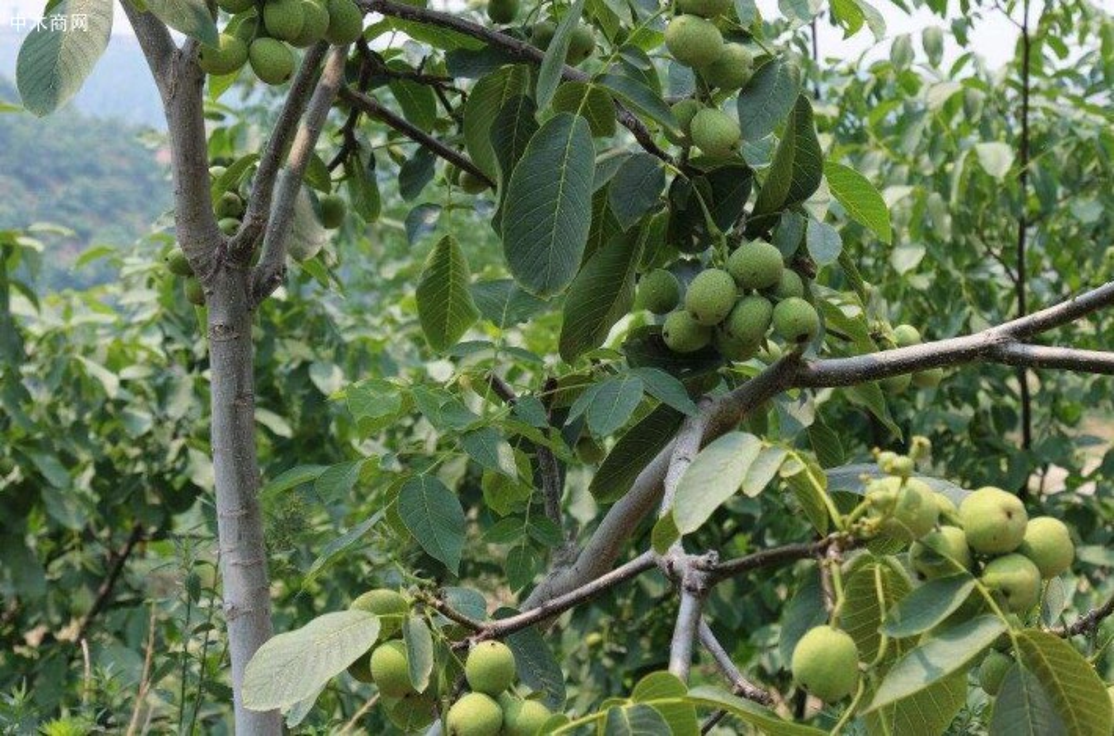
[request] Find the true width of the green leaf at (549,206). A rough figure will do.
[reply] 6 cm
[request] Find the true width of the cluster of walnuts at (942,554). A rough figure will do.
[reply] 17 cm
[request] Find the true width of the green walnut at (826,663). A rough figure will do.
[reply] 4 cm
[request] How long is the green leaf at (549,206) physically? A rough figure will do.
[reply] 13 cm
